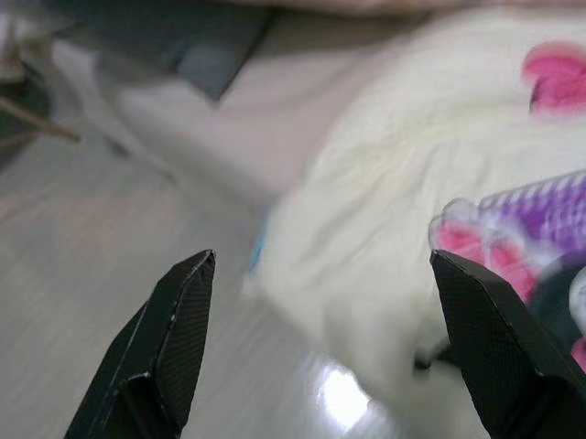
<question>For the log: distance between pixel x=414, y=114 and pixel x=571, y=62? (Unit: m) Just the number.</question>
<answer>0.149</answer>
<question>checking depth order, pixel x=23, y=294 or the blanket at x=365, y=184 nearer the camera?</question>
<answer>blanket at x=365, y=184</answer>
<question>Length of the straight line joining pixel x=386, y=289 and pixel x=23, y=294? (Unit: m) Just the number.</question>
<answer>1.009</answer>
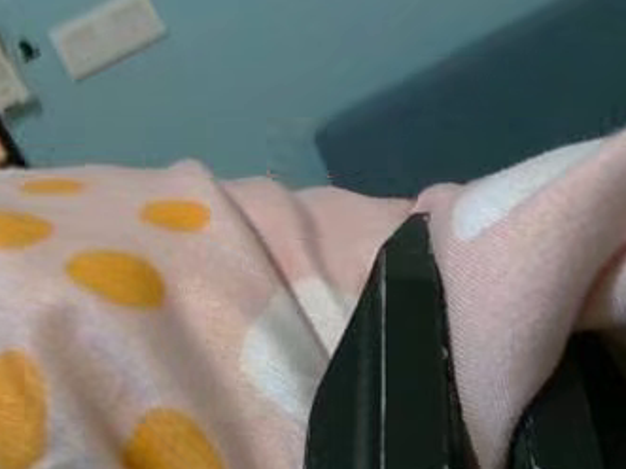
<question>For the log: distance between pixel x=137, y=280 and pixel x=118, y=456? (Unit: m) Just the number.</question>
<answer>0.025</answer>
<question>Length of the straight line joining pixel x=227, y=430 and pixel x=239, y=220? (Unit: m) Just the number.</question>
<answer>0.042</answer>
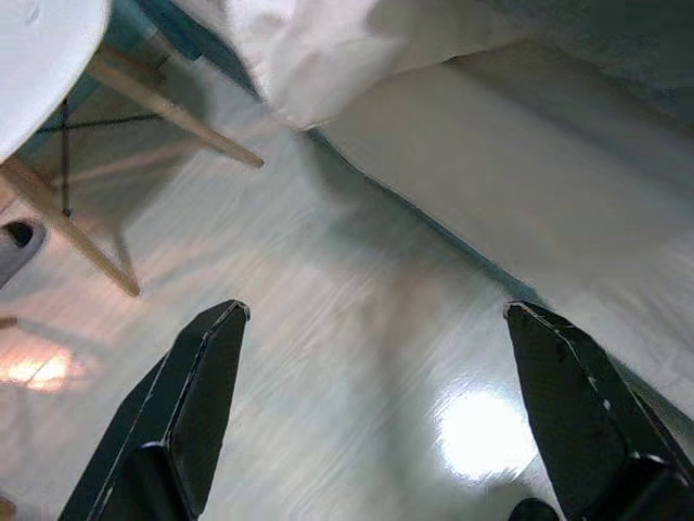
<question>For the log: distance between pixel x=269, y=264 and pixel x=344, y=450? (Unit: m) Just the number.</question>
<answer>0.337</answer>
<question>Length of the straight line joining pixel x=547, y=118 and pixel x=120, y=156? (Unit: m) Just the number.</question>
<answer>0.863</answer>
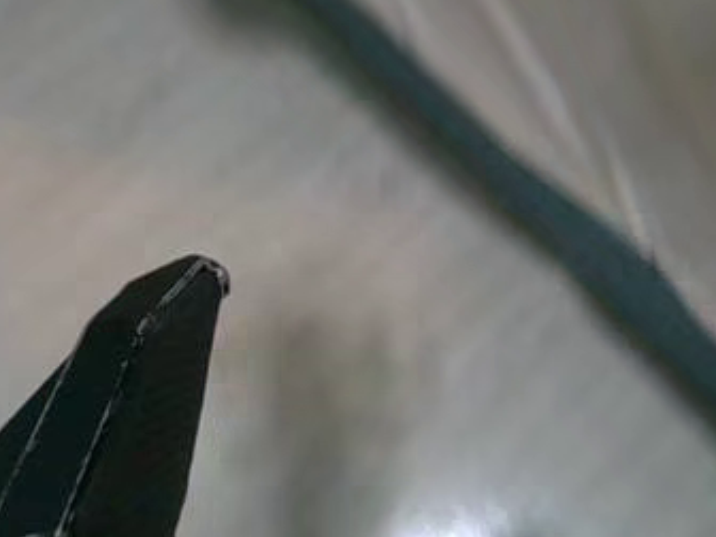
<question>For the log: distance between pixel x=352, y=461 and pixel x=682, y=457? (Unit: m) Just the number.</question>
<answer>0.221</answer>
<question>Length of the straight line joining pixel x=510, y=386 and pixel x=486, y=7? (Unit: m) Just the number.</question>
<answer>0.301</answer>
